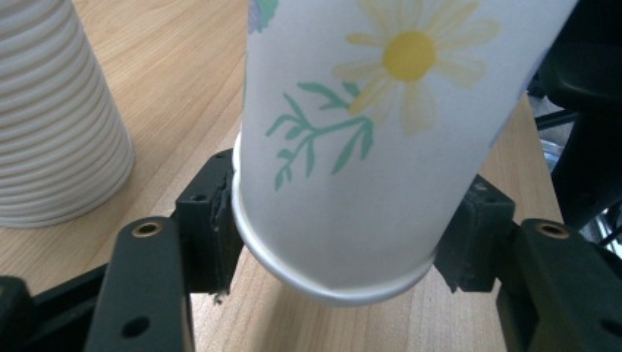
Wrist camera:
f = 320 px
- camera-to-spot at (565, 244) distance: 6.0 centimeters
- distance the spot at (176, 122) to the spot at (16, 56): 10.0 centimeters
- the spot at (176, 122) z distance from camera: 19.6 centimeters
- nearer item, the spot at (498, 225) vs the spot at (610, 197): the spot at (498, 225)
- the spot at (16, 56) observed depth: 9.6 centimeters
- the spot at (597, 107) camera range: 25.4 centimeters
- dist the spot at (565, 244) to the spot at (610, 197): 37.9 centimeters
